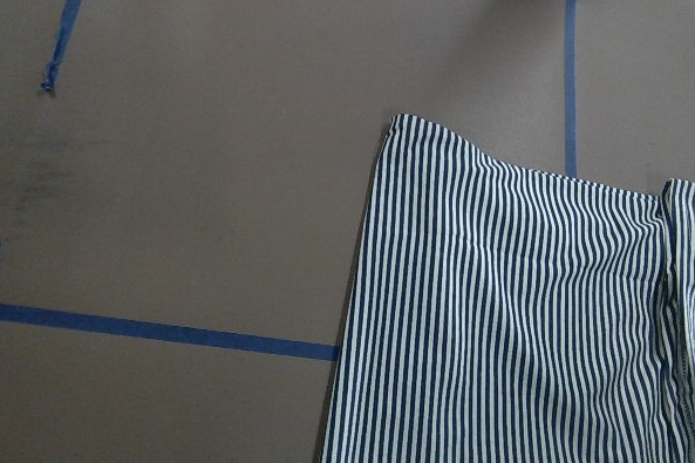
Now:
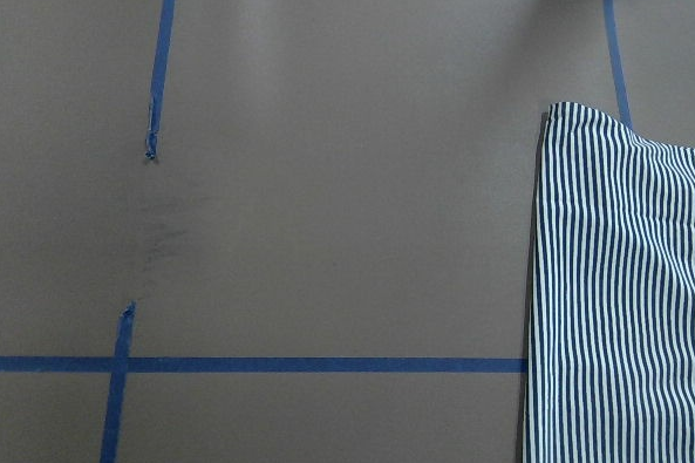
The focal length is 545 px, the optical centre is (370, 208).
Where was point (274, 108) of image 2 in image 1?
[194, 57]
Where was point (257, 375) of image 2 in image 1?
[123, 339]
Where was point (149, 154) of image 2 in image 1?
[45, 85]
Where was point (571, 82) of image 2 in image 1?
[518, 78]
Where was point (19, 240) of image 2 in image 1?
out of view
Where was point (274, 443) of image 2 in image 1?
[130, 415]
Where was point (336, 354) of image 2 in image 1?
[216, 327]
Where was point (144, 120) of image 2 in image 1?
[47, 48]
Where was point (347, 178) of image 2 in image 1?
[261, 142]
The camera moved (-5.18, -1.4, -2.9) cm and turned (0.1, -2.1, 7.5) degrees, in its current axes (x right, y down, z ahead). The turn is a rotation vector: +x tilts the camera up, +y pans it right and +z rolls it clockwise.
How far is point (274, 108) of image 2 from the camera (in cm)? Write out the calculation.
Match in image 1: (194, 57)
Lens distortion: small
Corrected for the turn = (194, 57) rotated by (-0.1, 2.1, -7.5) degrees = (198, 82)
Shift in x = 198 - 274 = -76 px
Pixels from centre = 198 - 370 = -172 px
Depth = (focal length × move right - pixels from centre × move ahead) / shift = (545 × (-5.18) - (-172) × (-2.9)) / (-76) = (-2823.1 - 498.8) / (-76) = -3321.9 / (-76) = 43.7 cm
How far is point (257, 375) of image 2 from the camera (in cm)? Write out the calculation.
Match in image 1: (123, 339)
Lens distortion: small
Corrected for the turn = (123, 339) rotated by (-0.1, 2.1, -7.5) degrees = (165, 367)
Shift in x = 165 - 257 = -92 px
Pixels from centre = 165 - 370 = -205 px
Depth = (focal length × move right - pixels from centre × move ahead) / shift = (545 × (-5.18) - (-205) × (-2.9)) / (-92) = (-2823.1 - 594.5) / (-92) = -3417.6 / (-92) = 37.1 cm
